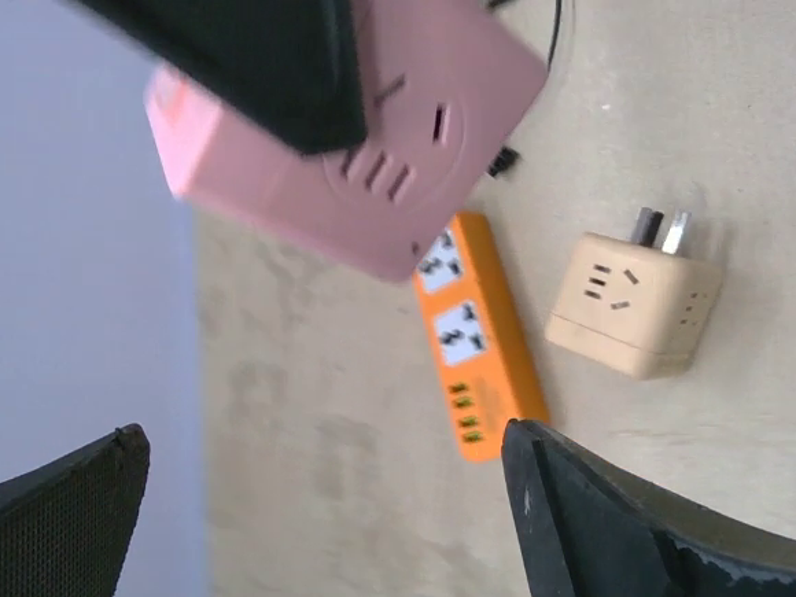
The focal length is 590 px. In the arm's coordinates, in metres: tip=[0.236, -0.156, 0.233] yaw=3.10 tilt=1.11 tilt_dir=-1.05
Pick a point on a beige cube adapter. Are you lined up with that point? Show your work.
Beige cube adapter: at (637, 295)
Going straight down, the gripper lands at: (668, 391)
Offset right in the image ≈ 0.007 m, after correcting for the viewing angle (in raw pixels, the point is left of the landing spot)
Offset up in the image ≈ 0.045 m
Image right, in the arm's axes = (cos(yaw), sin(yaw)) = (cos(3.10), sin(3.10)) = (-0.999, 0.042)
Image up, in the arm's axes = (-sin(yaw), cos(yaw)) = (-0.042, -0.999)
Move = offset right · image right + offset up · image up = 0.007 · (-0.999, 0.042) + 0.045 · (-0.042, -0.999) = (-0.009, -0.045) m
Target = tip + move = (0.236, -0.156) + (-0.009, -0.045) = (0.227, -0.201) m
Distance to move = √((-0.009)² + (-0.045)²) = 0.046 m
Lined up (within 0.02 m)? 0.046 ≥ 0.02, so no
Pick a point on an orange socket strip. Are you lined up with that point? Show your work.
Orange socket strip: at (487, 376)
Going straight down, the gripper lands at: (668, 391)
Offset right in the image ≈ -0.092 m
Offset up in the image ≈ 0.004 m
Image right, in the arm's axes = (cos(yaw), sin(yaw)) = (cos(3.10), sin(3.10)) = (-0.999, 0.042)
Image up, in the arm's axes = (-sin(yaw), cos(yaw)) = (-0.042, -0.999)
Move = offset right · image right + offset up · image up = -0.092 · (-0.999, 0.042) + 0.004 · (-0.042, -0.999) = (0.092, -0.008) m
Target = tip + move = (0.236, -0.156) + (0.092, -0.008) = (0.328, -0.164) m
Distance to move = √(0.092² + (-0.008)²) = 0.092 m
Lined up (within 0.02 m)? 0.092 ≥ 0.02, so no
